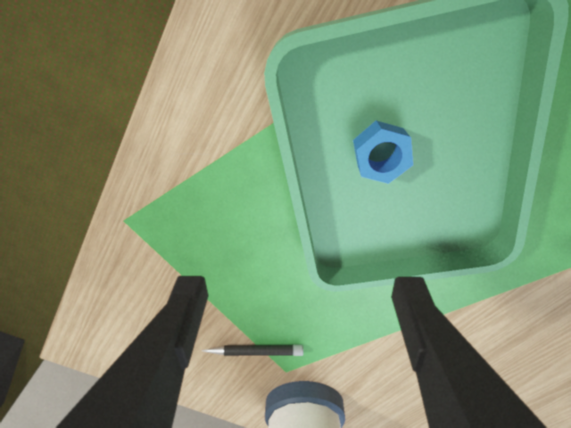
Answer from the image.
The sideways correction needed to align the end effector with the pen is 3.5 centimetres left.
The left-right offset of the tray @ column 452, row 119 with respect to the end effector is 9.5 centimetres right.
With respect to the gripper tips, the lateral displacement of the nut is 5.9 centimetres right.
